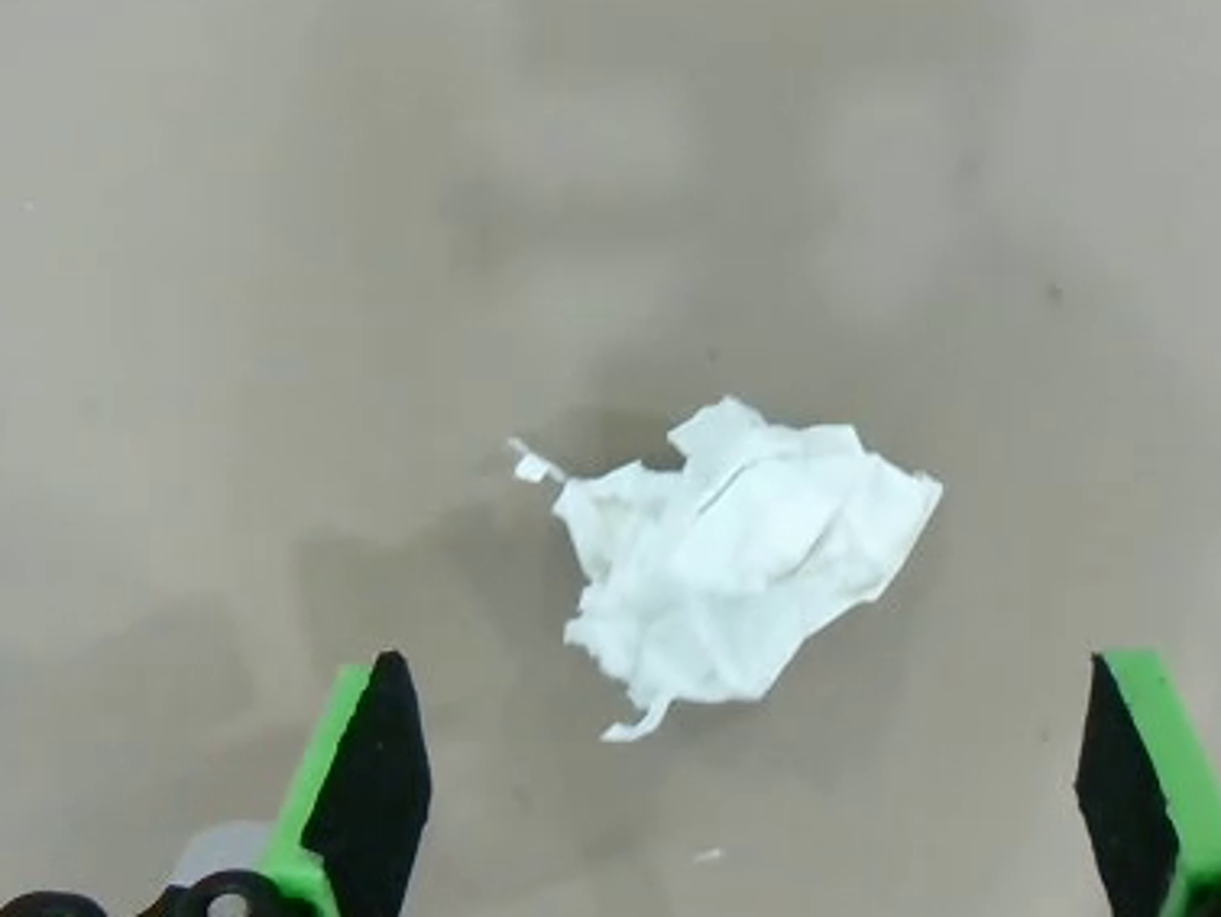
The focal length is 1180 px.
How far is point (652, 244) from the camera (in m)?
0.185
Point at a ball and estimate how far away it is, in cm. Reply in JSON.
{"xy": [746, 552], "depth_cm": 16.2}
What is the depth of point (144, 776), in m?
0.196
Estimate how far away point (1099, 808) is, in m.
0.123
